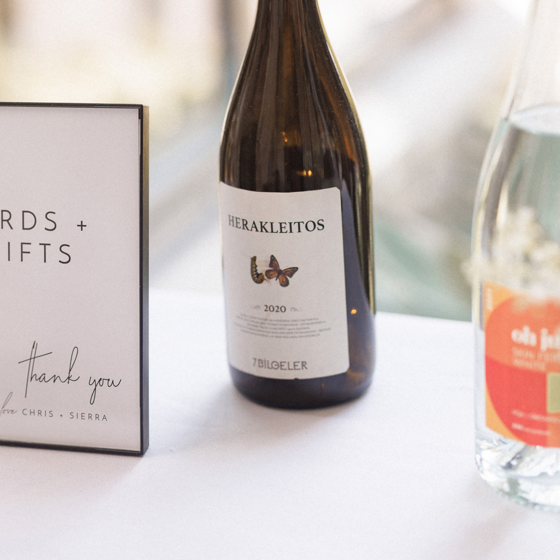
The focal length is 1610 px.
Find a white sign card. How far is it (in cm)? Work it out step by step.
Pixel: (29, 274)
Endpoints: (20, 104), (40, 446)
Apparent size = √((40 - 20)² + (446 - 104)²) = 343 px
Actual size ≈ 17.7 cm
Depth = focal length · actual size / apparent size = 1610 · 17.7 / 343 = 83.1 cm
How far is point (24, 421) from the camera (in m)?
0.84
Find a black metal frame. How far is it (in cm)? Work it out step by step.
Pixel: (143, 280)
Endpoints: (20, 103), (47, 447)
Apparent size = √((47 - 20)² + (447 - 103)²) = 345 px
Actual size ≈ 17.1 cm
Depth = focal length · actual size / apparent size = 1610 · 17.1 / 345 = 79.8 cm
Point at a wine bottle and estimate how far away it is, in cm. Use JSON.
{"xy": [292, 162], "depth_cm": 83.9}
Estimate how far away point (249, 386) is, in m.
0.87
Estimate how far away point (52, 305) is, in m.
0.83
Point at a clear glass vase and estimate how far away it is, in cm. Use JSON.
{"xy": [545, 178], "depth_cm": 77.7}
